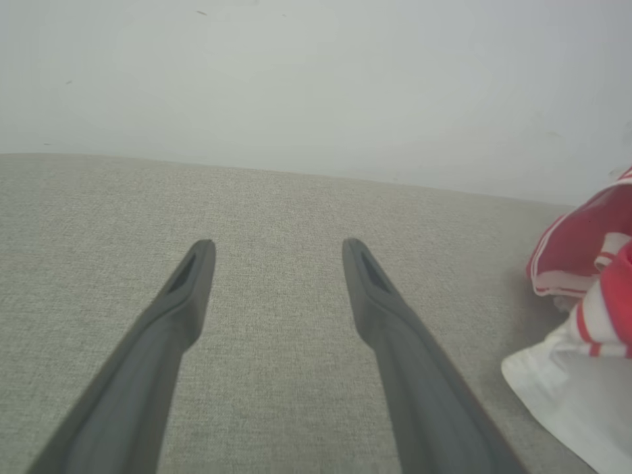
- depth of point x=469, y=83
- 0.542 m
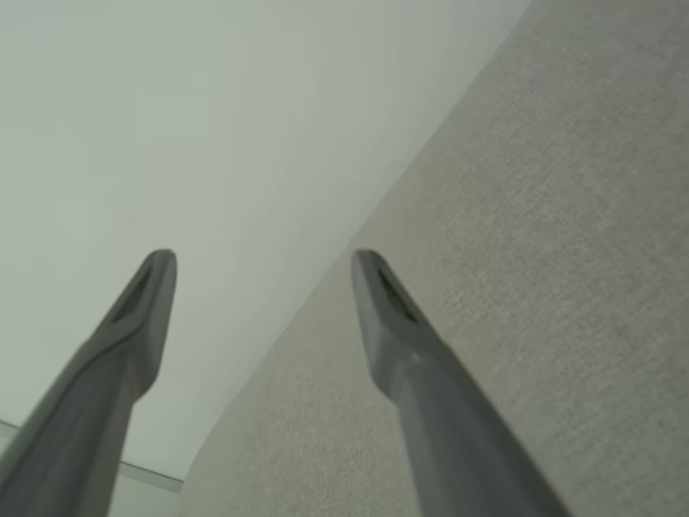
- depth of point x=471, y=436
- 0.070 m
